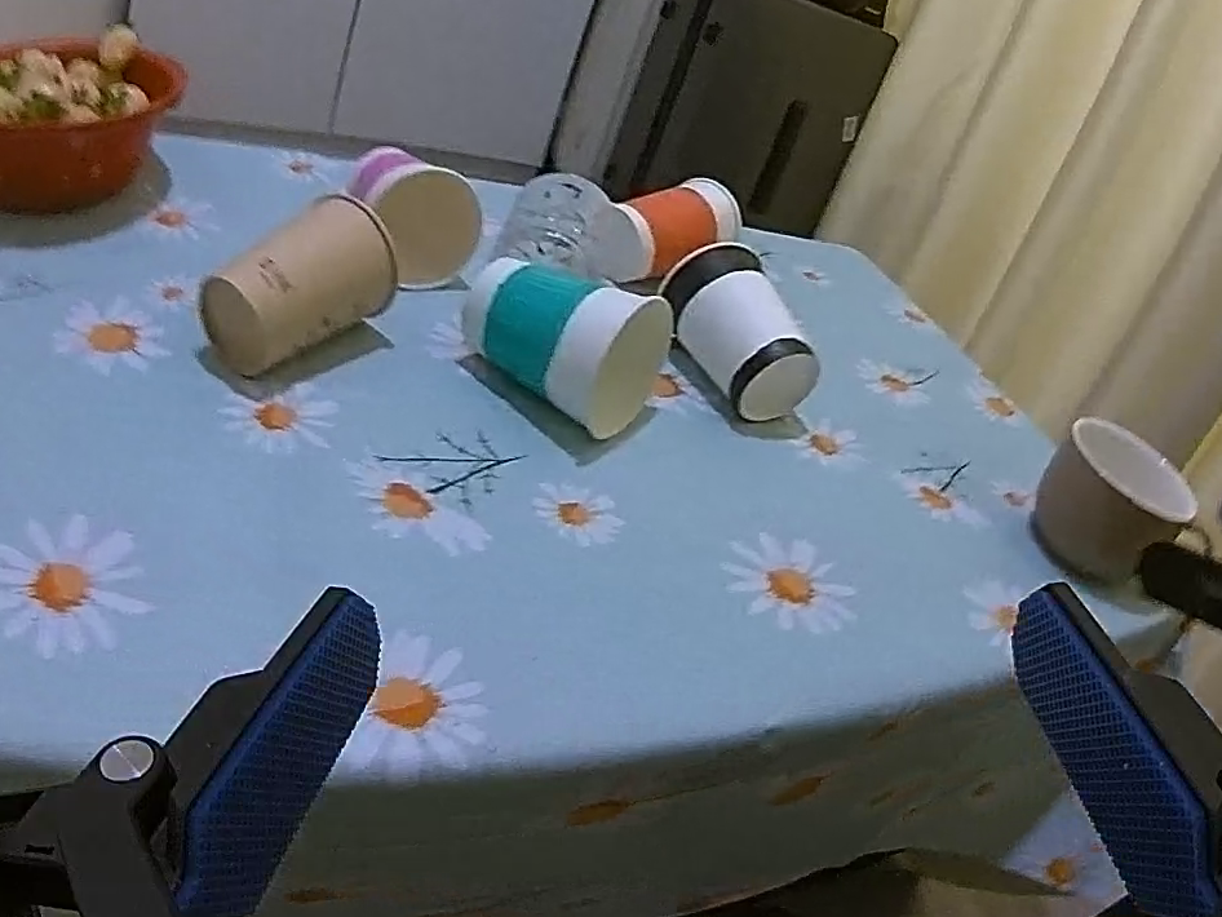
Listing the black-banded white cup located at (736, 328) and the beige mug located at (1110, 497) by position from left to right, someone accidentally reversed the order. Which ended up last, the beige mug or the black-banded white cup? The black-banded white cup
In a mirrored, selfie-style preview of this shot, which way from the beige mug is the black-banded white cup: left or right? Right
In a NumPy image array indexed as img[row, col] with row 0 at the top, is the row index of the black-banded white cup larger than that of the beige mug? No
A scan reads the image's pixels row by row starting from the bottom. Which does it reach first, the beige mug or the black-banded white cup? The beige mug
